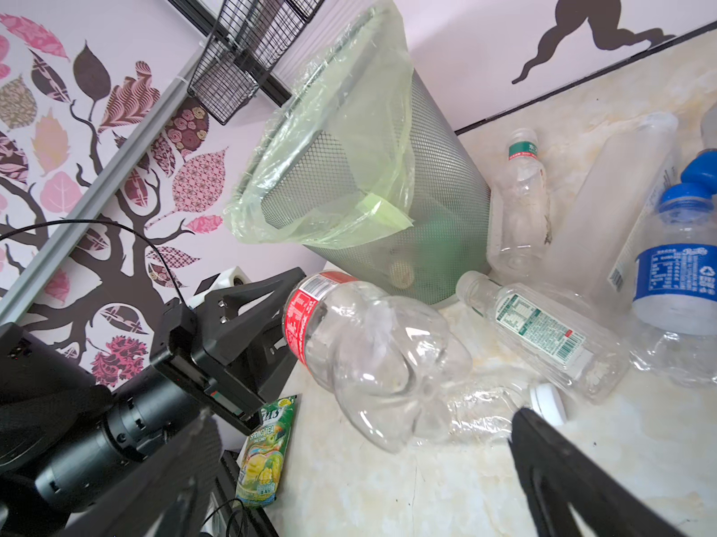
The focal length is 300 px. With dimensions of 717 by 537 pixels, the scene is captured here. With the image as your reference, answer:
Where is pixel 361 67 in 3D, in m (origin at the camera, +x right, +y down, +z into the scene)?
(0.002, -0.148, 0.230)

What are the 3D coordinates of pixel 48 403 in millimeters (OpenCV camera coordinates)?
(-184, 75, 185)

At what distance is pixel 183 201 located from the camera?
632mm

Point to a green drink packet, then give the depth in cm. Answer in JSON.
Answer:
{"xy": [267, 446], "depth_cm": 52.9}

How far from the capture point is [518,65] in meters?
0.487

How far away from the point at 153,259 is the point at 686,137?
0.808 m

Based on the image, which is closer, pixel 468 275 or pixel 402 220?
pixel 402 220

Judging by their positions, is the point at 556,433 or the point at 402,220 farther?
the point at 402,220

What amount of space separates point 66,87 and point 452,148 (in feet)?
2.186

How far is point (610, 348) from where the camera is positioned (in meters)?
0.231

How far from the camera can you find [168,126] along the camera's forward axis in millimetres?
611

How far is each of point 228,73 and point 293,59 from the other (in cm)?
14.7

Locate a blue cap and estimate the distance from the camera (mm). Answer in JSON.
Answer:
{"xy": [687, 192], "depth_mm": 247}

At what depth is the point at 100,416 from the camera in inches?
8.24

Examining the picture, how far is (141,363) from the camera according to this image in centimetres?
59.0

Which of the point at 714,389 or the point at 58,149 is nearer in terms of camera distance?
the point at 714,389

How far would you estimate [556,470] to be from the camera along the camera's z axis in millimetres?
75

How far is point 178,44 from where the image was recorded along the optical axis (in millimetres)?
620

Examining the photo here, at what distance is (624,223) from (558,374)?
0.140m
